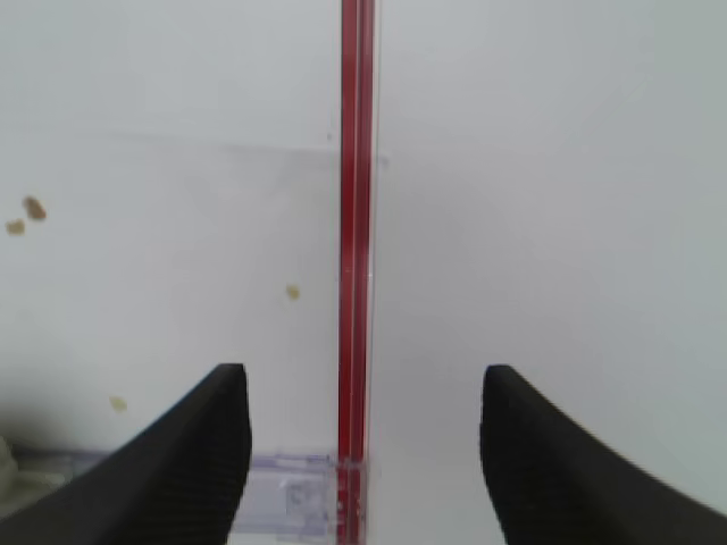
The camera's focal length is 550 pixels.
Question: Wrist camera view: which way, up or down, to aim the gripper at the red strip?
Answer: Camera frame says up.

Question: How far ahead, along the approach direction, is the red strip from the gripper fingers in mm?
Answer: Close to 91 millimeters.

